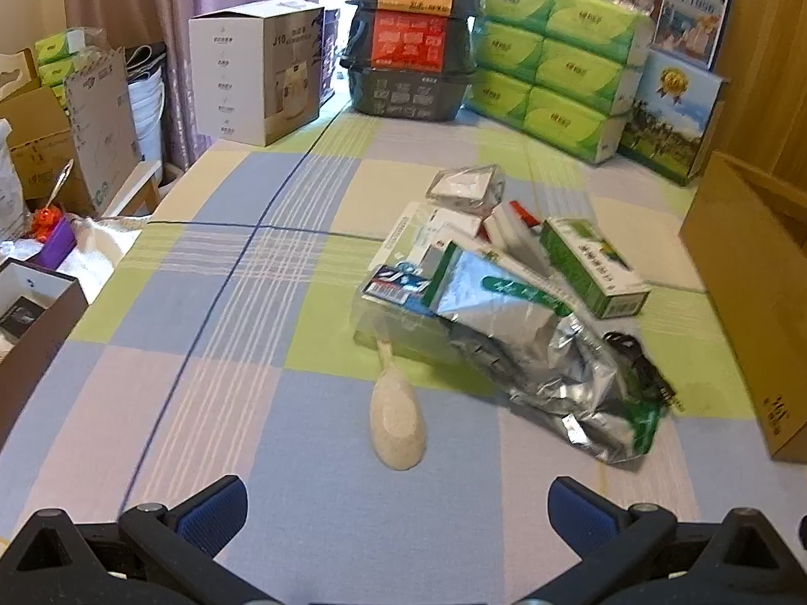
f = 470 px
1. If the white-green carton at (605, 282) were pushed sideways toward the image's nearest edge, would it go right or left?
right
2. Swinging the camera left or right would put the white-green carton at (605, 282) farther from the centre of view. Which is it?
left
